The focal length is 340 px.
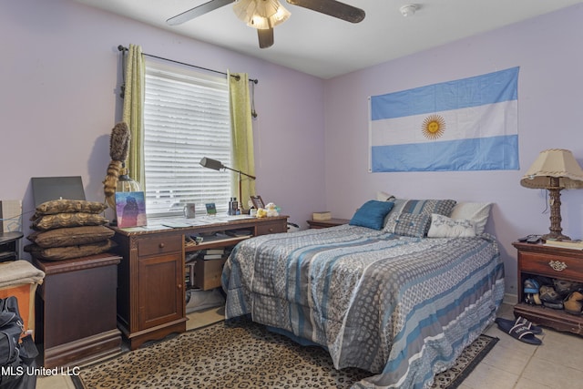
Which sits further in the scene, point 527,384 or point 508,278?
point 508,278

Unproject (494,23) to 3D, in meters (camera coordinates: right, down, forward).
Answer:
(1.85, -1.56, 3.10)

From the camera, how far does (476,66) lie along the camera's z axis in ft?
11.0

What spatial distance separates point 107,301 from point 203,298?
0.95 m

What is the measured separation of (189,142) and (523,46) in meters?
3.23

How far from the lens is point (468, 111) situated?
134 inches

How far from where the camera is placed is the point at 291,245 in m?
2.54

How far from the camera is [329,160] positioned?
4691mm

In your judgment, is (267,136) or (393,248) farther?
(267,136)

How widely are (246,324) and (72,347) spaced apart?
1195 mm

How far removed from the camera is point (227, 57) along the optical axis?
3609 millimetres

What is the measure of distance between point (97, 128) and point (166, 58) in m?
0.92

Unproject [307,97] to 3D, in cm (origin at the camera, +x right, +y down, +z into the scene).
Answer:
(21, -128, 448)

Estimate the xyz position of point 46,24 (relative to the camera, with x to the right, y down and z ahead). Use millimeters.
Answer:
(-1818, -1262, 2510)

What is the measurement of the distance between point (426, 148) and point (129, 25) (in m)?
3.13

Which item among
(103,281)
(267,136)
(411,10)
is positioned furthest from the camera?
(267,136)

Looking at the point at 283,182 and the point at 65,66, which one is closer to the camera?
the point at 65,66

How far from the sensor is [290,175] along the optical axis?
4.27 metres

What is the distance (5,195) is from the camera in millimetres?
2346

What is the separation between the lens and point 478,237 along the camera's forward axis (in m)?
2.95

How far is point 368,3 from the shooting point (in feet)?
8.84

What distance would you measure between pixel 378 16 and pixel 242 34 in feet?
4.14

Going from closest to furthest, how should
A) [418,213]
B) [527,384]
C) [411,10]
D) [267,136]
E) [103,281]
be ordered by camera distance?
[527,384]
[103,281]
[411,10]
[418,213]
[267,136]
